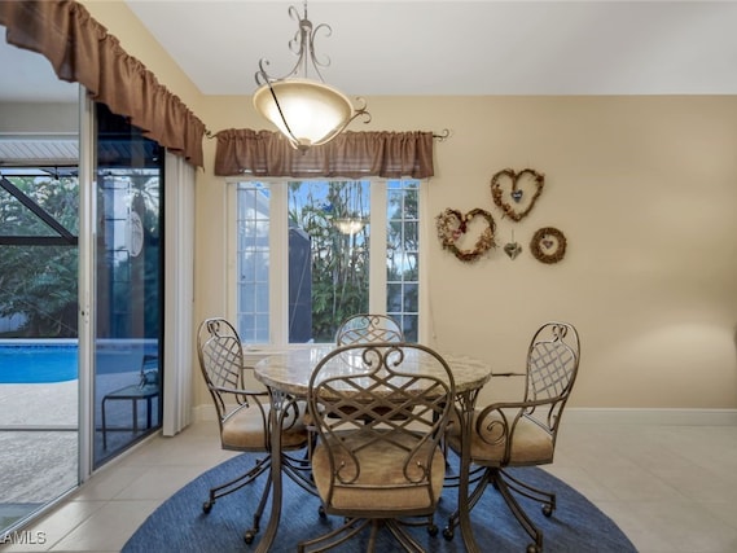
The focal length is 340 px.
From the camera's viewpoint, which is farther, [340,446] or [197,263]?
[197,263]

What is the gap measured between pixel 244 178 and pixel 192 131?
0.50m

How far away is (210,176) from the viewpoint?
2.93 metres

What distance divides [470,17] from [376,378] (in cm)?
223

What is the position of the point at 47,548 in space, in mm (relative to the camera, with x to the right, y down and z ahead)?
(-1403, 1188, 1501)

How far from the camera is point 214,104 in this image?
2.94 meters

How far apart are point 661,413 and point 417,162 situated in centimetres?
295

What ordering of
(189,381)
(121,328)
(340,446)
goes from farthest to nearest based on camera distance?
(189,381) → (121,328) → (340,446)

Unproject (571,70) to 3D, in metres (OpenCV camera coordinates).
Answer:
(1.56, -1.58, 2.60)

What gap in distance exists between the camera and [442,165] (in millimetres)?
2912

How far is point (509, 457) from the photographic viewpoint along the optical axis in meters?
1.49

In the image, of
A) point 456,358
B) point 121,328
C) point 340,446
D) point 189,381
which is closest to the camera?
point 340,446

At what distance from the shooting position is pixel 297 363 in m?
1.71

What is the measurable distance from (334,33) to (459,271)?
1956mm

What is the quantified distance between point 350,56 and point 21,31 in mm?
1760

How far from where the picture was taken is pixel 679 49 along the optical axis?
2393 millimetres

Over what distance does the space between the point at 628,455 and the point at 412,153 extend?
8.91 ft

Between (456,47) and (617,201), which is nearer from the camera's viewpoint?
(456,47)

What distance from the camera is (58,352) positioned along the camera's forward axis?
2.34m

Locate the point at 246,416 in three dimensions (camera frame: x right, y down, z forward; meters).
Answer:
(-0.62, 0.72, 1.76)

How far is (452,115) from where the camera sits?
2.92 m

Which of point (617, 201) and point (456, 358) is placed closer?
point (456, 358)

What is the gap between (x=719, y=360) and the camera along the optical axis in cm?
289
